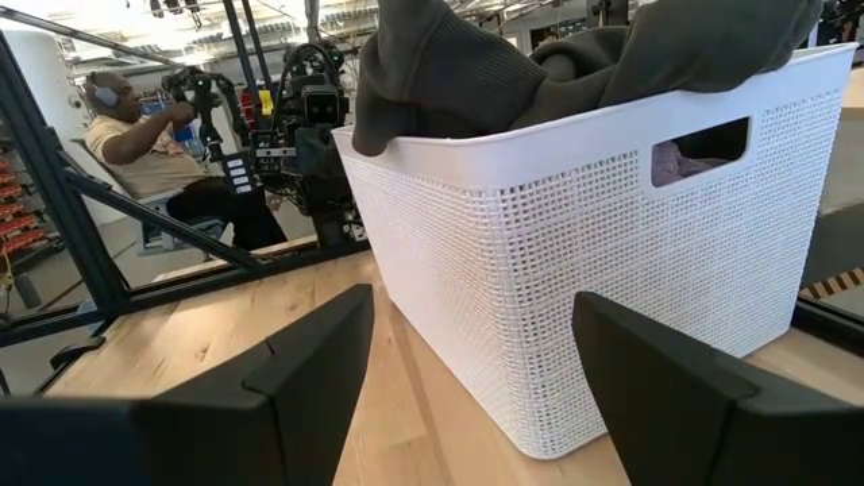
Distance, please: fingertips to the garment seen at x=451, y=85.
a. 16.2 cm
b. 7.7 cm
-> a
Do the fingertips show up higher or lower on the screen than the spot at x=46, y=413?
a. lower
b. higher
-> b
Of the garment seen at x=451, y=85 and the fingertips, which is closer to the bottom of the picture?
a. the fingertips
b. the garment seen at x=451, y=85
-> a
